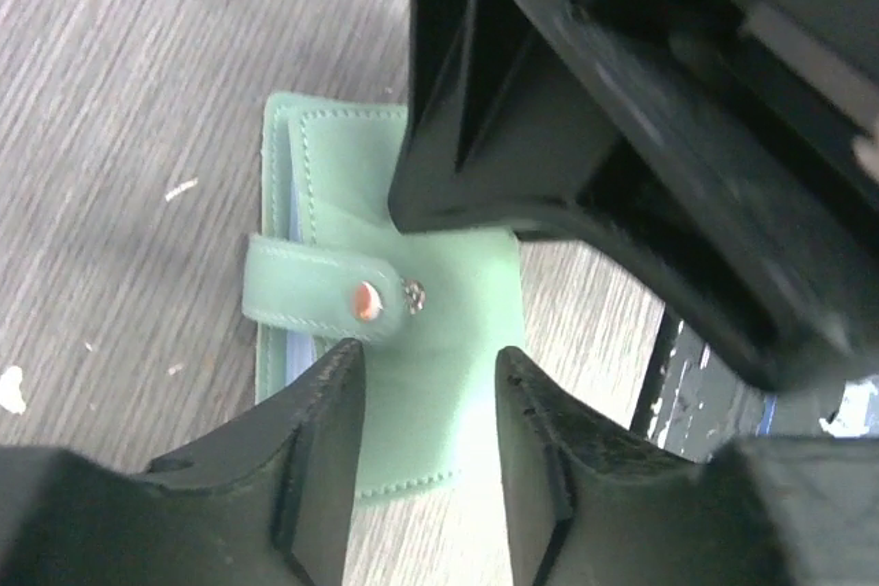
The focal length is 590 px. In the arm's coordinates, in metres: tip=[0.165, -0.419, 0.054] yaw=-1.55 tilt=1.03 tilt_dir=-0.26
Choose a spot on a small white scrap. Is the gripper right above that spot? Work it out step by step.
Small white scrap: pixel (7, 389)
Spot straight below the gripper: (427, 354)
Gap right in the image ~ -0.096 m
Gap up in the image ~ -0.009 m
Image right, in the arm's axes = (cos(yaw), sin(yaw)) = (cos(-1.55), sin(-1.55)) = (0.021, -1.000)
Image up, in the arm's axes = (-sin(yaw), cos(yaw)) = (1.000, 0.021)
Move = gap right * image right + gap up * image up = -0.096 * (0.021, -1.000) + (-0.009) * (1.000, 0.021) = (-0.011, 0.096) m
Goal = tip + move = (0.165, -0.419) + (-0.011, 0.096) = (0.154, -0.323) m
Distance to move = sqrt((-0.011)**2 + 0.096**2) = 0.097 m
Lined up (within 0.02 m)? 0.097 >= 0.02, so no
